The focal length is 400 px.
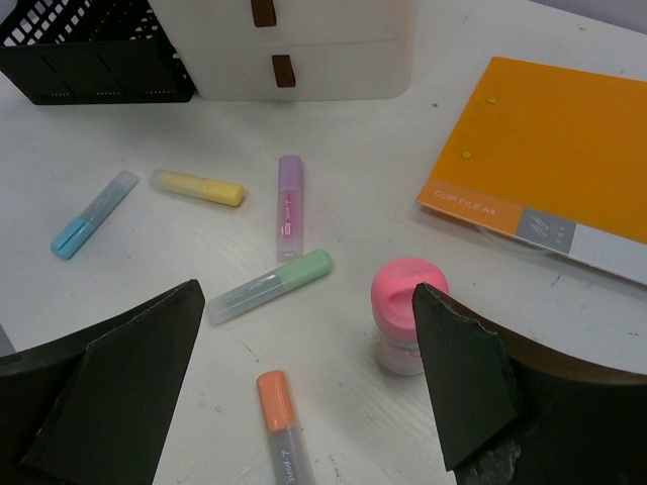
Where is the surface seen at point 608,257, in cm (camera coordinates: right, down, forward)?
(22.0, 0.7, 30.3)

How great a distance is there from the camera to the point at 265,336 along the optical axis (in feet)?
1.120

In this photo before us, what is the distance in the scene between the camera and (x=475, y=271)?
0.339 m

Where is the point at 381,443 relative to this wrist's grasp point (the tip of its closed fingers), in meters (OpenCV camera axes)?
(0.048, 0.125, 0.138)

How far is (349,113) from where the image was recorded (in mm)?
456

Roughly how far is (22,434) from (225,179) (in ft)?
1.296

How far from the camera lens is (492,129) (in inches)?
15.35

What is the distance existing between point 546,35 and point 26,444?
582mm

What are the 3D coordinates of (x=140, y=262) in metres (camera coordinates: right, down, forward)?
(-0.188, 0.014, 0.402)

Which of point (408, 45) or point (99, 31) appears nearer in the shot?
point (408, 45)

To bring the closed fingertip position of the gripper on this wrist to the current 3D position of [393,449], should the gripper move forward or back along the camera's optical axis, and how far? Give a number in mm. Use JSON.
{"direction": "forward", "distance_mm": 134}

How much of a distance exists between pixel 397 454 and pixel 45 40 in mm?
649

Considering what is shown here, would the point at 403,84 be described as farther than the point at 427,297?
Yes

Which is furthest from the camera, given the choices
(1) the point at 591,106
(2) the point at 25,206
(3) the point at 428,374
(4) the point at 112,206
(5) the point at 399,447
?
(2) the point at 25,206

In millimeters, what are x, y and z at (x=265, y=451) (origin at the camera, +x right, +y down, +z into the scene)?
(-44, 153, 297)

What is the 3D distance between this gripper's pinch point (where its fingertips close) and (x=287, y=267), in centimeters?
20.7

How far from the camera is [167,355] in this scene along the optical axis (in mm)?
117

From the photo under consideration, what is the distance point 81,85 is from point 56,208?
0.179 meters

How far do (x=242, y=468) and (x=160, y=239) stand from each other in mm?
236

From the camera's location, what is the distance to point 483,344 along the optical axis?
0.293 feet

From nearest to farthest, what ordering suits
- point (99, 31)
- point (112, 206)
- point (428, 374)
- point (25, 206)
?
point (428, 374), point (112, 206), point (25, 206), point (99, 31)

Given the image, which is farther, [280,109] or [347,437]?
[280,109]

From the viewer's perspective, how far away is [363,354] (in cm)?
32.1

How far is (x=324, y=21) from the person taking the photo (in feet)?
1.282

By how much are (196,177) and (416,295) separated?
0.342 metres

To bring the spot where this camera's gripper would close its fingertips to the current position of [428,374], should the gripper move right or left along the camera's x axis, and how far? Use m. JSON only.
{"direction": "right", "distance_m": 0.041}

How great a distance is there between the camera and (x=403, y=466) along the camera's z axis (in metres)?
0.278
